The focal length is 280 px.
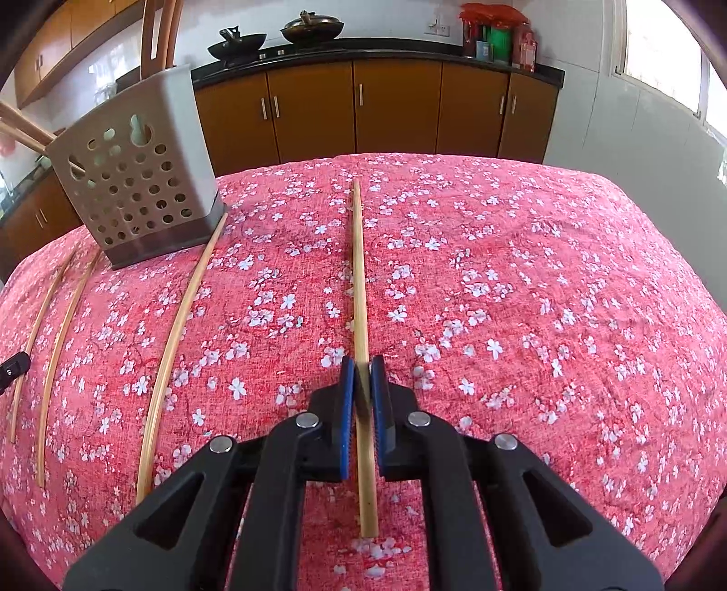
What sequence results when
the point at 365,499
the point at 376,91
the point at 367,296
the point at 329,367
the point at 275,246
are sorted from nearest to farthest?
the point at 365,499 → the point at 329,367 → the point at 367,296 → the point at 275,246 → the point at 376,91

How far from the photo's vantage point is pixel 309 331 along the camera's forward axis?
144mm

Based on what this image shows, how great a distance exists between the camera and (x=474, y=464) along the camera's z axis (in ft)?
0.204

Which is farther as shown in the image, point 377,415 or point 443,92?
point 443,92

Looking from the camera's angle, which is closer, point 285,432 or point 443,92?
point 285,432

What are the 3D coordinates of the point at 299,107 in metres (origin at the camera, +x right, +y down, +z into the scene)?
(-0.285, -0.836, 1.028)

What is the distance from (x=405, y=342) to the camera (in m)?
0.138

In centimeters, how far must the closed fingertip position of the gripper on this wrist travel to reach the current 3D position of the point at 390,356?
1.5

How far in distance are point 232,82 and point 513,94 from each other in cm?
135.4

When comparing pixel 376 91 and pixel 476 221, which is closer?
pixel 476 221

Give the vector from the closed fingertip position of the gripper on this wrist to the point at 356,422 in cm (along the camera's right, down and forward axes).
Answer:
(-0.4, 1.7, -2.0)

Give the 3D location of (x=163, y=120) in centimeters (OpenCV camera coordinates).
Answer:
(-12.6, -11.1, 11.8)

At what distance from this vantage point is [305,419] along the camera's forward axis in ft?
0.244

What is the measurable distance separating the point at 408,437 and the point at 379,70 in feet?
4.399

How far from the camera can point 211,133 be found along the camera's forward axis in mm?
1020

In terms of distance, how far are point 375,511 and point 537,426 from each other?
0.268 ft

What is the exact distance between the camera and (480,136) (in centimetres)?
122.1

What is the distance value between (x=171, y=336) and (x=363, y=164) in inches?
9.66

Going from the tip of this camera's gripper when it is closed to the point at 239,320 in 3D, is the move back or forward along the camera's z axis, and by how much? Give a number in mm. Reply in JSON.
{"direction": "forward", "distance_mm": 19}

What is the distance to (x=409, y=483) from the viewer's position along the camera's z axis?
0.093m

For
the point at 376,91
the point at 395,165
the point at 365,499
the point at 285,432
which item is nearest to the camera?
the point at 285,432

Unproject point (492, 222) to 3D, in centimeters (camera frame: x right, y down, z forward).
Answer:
(10.7, -6.0, 20.9)

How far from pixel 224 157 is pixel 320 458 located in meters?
1.441

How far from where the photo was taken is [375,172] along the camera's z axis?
266 millimetres

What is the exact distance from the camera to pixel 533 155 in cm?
131.0

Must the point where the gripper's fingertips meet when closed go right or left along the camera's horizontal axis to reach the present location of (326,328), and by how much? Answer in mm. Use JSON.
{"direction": "left", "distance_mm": 20}

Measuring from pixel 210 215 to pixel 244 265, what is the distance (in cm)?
5.9
